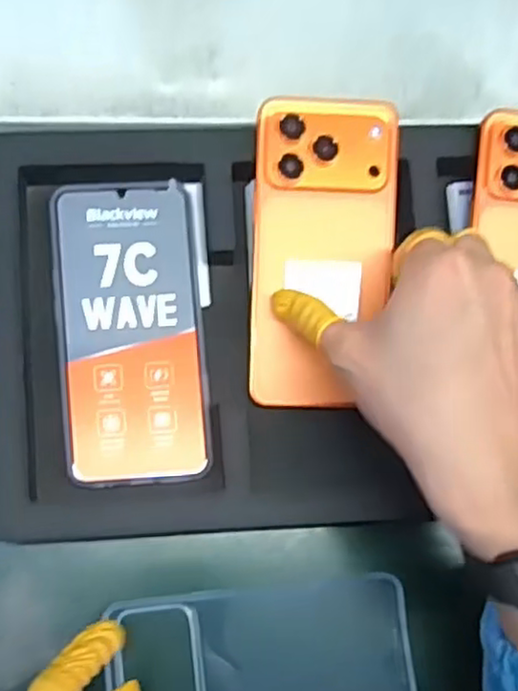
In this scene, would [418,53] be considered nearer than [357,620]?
No

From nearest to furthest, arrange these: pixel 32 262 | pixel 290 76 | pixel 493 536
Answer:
1. pixel 493 536
2. pixel 32 262
3. pixel 290 76

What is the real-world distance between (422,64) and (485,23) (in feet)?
0.163

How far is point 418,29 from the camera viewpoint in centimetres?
45.3

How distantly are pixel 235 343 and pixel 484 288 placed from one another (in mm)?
131

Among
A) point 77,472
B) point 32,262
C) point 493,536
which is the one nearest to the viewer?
point 493,536

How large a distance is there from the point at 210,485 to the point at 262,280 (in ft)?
0.380

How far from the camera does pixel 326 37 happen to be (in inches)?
17.34

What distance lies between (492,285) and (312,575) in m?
0.178

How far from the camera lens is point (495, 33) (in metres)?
0.460

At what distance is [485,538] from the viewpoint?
0.280m

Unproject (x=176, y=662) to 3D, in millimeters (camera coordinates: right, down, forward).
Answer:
(-45, 175, 338)

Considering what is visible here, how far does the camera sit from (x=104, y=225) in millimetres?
379

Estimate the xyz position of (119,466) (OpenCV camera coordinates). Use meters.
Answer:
(-0.075, 0.067, 0.348)

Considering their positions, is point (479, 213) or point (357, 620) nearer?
point (357, 620)

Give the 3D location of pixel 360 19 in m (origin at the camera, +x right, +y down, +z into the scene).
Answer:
(0.058, -0.187, 0.450)

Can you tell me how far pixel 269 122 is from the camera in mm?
387

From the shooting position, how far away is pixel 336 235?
15.20 inches

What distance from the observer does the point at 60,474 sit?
0.342 meters

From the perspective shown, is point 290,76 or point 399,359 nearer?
point 399,359

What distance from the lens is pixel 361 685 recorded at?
349mm

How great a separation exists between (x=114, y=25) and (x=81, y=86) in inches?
1.70

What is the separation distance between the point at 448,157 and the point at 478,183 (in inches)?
0.88
